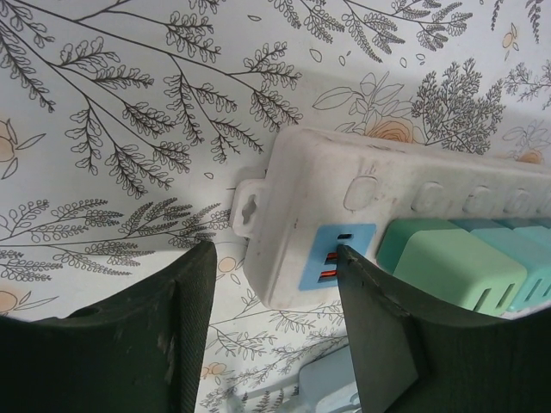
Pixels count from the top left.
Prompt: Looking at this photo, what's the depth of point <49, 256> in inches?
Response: Roughly 4.9 in.

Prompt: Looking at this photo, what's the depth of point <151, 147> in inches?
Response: Roughly 4.8 in.

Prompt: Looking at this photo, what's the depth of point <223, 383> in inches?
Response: Roughly 8.2 in.

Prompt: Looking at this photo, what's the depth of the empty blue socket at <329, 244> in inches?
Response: Roughly 5.6 in.

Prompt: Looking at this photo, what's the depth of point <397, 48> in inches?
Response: Roughly 5.9 in.

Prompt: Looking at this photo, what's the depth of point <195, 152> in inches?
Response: Roughly 5.2 in.

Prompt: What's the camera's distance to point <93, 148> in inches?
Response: Depth: 4.5 in.

